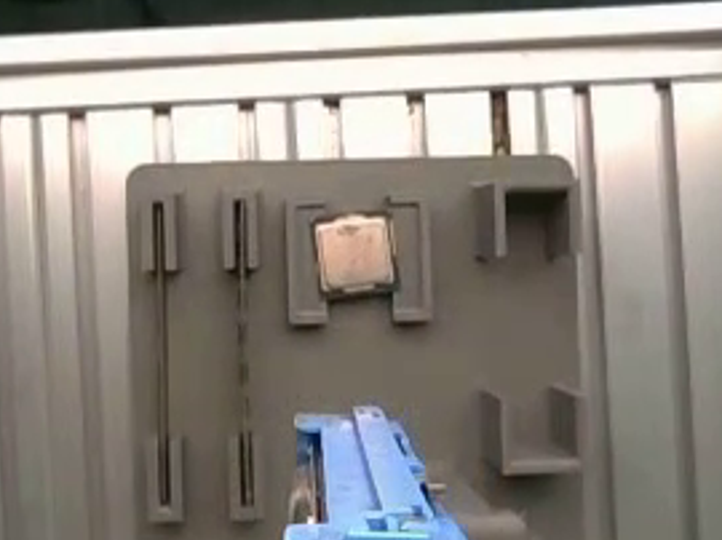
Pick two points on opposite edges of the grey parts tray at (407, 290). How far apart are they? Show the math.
Actual size ≈ 19.8 cm
Edges: (136, 406), (575, 394)
Size in the image = sqrt((575 - 136)^2 + (406 - 394)^2) = 439 px
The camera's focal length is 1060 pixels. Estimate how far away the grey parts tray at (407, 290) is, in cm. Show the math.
Distance = focal length * actual size / size in the image = 1060 * 19.8 / 439 = 47.8 cm
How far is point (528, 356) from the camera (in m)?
0.49
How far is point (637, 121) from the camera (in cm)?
50.5
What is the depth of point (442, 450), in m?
0.49
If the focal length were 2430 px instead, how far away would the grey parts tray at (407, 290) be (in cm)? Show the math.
Distance = focal length * actual size / size in the image = 2430 * 19.8 / 439 = 109.6 cm
